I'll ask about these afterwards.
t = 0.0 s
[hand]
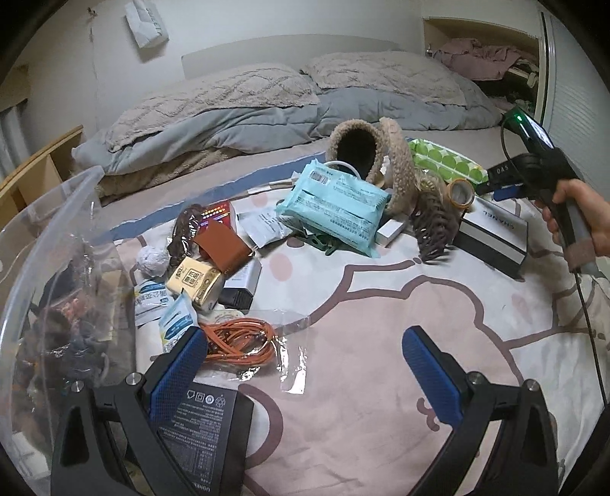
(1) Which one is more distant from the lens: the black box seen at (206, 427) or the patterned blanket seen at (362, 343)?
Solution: the patterned blanket
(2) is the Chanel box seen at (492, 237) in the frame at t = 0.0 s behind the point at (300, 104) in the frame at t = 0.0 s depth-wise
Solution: nope
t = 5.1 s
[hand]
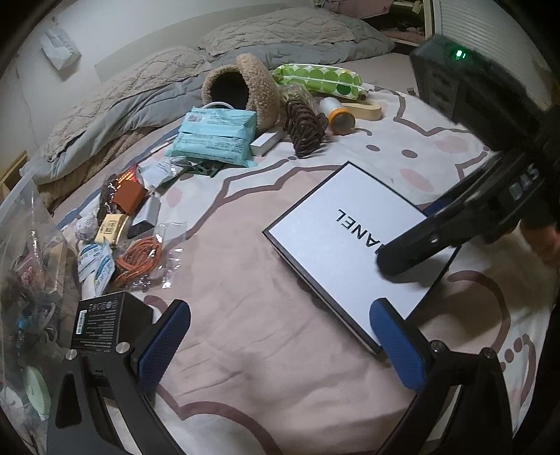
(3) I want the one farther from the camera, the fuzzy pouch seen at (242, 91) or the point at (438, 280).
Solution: the fuzzy pouch seen at (242, 91)
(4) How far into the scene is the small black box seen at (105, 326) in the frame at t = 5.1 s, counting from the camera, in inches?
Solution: about 5.3 in
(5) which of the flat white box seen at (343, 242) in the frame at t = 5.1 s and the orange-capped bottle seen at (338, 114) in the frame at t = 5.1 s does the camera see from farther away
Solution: the orange-capped bottle
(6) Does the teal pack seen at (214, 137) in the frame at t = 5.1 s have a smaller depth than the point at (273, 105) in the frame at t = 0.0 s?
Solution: yep
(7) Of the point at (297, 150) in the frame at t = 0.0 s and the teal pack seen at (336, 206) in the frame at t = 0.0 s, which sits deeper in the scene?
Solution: the point at (297, 150) in the frame at t = 0.0 s
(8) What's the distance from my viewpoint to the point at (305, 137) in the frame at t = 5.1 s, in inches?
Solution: about 10.6 in
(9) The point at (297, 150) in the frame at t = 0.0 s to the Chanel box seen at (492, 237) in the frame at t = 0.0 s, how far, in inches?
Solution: about 20.5 in
